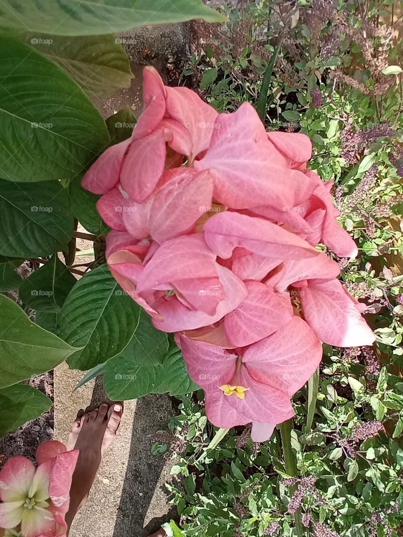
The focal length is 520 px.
Looking at the pink flower cluster at (227, 249) and the large green leaf at (87, 61), the one further back is the large green leaf.
The surface at (202, 275) has a depth from the camera of 27.8 cm.
Relative to the camera, the surface at (260, 374) sits at a depth of 33.6 cm.
In this image, the depth of the surface at (300, 153) is roughly 31.5 cm.
From the viewpoint of this photo, the surface at (21, 65) is 30.0 cm away.
The actual distance between the surface at (202, 275) and the large green leaf at (87, 61) is close to 20.4 cm.
